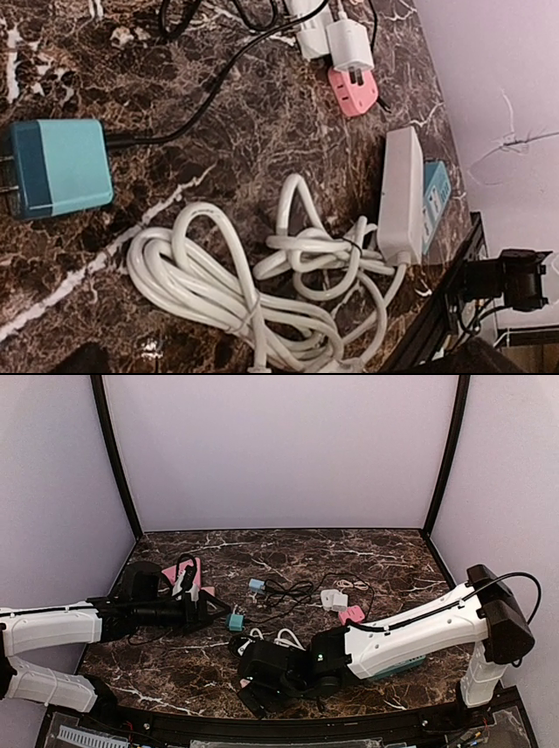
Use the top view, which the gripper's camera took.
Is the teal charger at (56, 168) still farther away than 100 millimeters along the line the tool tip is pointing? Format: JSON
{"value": false}

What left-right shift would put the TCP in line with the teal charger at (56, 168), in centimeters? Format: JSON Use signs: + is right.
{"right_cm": -9.6}

